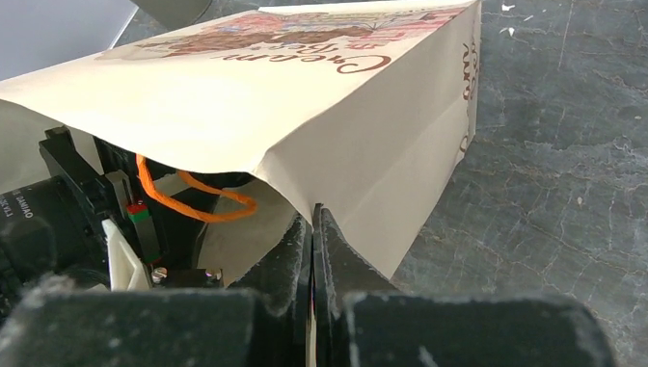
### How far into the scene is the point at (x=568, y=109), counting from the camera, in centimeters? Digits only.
33.0

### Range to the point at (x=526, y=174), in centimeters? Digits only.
33.1

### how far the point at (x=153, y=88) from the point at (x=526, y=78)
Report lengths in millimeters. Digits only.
302

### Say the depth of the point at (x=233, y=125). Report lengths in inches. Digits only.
5.5

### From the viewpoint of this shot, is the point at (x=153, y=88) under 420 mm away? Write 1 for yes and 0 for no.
1

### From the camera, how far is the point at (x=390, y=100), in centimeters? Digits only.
17.9

